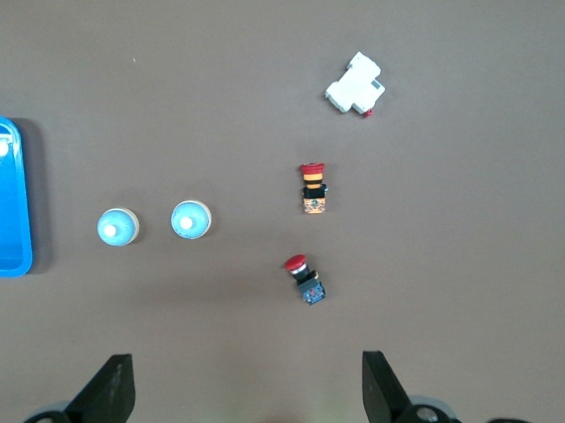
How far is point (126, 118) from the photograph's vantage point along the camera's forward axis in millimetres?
625

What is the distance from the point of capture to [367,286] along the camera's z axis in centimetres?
65.6

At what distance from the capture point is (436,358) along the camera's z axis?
0.673 metres

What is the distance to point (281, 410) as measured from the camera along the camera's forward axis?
695 mm

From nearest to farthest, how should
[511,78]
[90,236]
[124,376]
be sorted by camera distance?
[124,376] < [511,78] < [90,236]

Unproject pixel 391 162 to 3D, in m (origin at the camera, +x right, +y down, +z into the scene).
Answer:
(0.174, -0.079, 0.625)

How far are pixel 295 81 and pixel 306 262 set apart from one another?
29.2 cm

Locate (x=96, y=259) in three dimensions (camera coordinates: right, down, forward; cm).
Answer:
(-32.3, 8.3, 66.3)

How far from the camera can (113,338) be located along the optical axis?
683mm

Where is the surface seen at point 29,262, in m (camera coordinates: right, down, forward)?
(-0.426, 0.086, 0.639)

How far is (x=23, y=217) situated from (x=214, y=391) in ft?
1.451

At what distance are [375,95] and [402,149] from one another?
9.9 cm

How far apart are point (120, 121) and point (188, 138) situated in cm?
11.5

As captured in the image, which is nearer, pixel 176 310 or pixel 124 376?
pixel 124 376

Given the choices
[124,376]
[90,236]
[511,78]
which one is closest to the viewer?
[124,376]

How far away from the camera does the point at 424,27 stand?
1.946 ft

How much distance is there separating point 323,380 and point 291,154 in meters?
0.399

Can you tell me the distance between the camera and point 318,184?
0.609m

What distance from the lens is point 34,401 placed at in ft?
2.319

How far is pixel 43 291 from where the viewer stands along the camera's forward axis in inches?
26.56

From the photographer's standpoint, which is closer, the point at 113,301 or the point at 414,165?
the point at 414,165

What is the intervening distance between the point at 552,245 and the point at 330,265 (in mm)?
363

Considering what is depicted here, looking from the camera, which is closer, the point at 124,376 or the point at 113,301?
the point at 124,376
